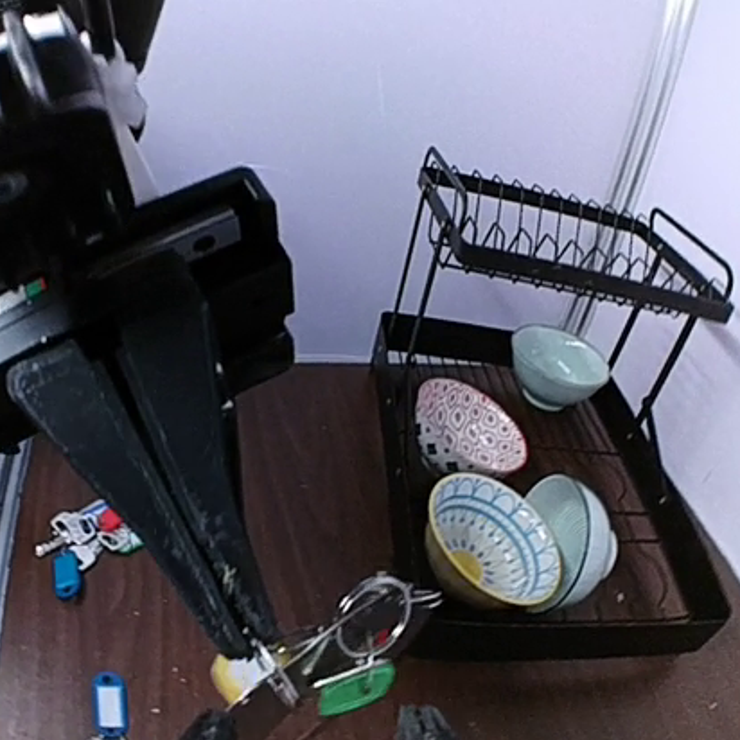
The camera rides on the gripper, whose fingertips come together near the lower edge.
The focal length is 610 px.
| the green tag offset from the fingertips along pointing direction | 4.0 cm |
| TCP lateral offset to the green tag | Right: 1.1 cm |
